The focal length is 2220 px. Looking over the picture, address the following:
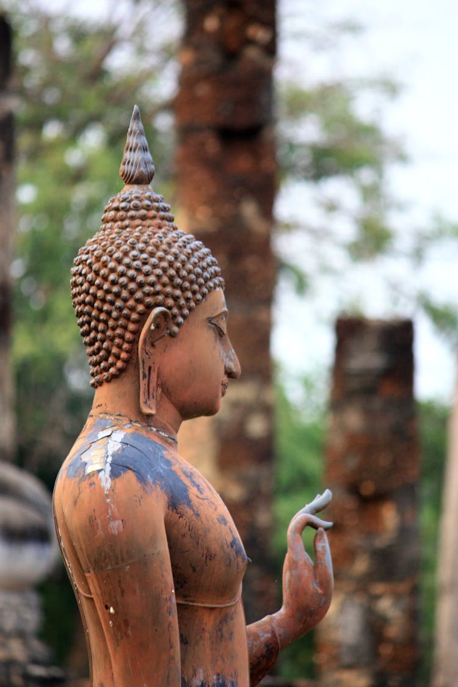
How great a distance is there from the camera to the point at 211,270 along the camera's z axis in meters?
5.88

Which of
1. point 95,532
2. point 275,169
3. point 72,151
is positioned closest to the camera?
point 95,532

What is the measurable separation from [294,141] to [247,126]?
1238 cm

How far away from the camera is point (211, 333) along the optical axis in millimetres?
5809

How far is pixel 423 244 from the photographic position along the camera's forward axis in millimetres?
25922

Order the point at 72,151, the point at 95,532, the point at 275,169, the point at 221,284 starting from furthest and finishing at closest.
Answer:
the point at 72,151 > the point at 275,169 > the point at 221,284 > the point at 95,532

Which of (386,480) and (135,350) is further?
(386,480)

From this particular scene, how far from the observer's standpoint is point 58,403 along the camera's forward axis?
25.3 metres

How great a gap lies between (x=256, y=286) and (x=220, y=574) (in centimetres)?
802

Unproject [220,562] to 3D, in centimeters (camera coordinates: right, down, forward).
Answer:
(-2, 53, 542)

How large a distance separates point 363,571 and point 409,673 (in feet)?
2.53

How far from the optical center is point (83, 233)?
2291 centimetres

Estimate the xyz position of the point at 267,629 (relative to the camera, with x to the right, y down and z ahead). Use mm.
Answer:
(104, 763, 5934)

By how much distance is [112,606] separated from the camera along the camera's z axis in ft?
16.9

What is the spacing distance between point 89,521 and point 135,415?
53cm

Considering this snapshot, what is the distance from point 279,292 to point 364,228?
54.8 inches

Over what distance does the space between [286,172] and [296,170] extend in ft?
0.63

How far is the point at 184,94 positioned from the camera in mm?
14172

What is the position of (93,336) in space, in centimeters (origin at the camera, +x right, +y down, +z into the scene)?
(-35, -2, 567)

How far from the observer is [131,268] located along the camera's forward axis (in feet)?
18.2

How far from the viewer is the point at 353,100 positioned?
90.2ft

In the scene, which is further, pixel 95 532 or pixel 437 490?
pixel 437 490

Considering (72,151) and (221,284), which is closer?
(221,284)
